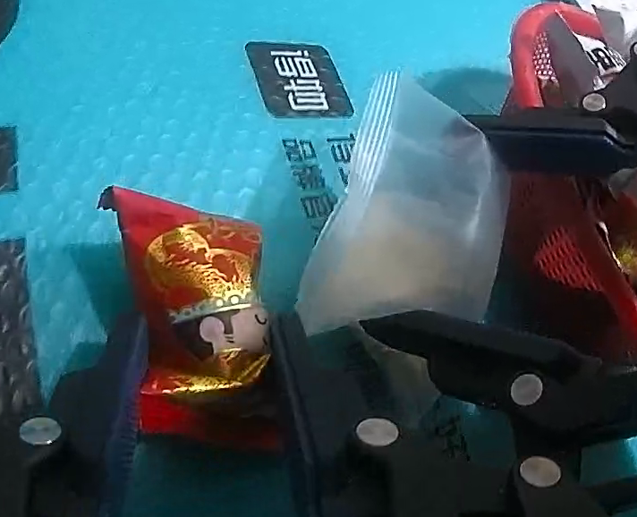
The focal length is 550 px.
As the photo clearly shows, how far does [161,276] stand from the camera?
4.68 inches

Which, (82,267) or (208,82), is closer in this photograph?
(82,267)

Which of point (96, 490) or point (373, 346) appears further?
point (373, 346)

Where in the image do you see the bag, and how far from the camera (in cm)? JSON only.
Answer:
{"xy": [411, 226], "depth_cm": 14.5}

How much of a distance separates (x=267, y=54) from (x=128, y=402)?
0.158 meters

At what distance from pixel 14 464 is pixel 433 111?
0.473 feet

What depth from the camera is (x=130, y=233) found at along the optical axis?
12.4 centimetres

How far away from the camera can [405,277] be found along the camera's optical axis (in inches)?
5.47

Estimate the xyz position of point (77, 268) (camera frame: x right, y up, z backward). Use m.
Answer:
(-0.067, -0.004, -0.143)

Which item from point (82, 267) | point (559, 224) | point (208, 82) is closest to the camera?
point (82, 267)

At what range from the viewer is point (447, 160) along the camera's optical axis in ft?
0.507

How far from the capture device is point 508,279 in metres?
0.211

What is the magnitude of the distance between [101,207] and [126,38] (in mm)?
73

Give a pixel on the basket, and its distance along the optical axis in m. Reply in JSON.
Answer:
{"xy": [573, 243], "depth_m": 0.160}

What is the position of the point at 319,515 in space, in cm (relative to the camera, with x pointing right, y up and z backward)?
(0.2, -3.7, -7.4)

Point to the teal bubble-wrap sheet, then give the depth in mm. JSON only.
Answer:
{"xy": [114, 11], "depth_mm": 185}

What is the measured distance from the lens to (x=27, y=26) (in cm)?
16.5

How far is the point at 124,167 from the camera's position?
0.161 m

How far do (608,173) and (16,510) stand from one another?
15.5 cm

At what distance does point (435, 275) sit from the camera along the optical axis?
143 millimetres
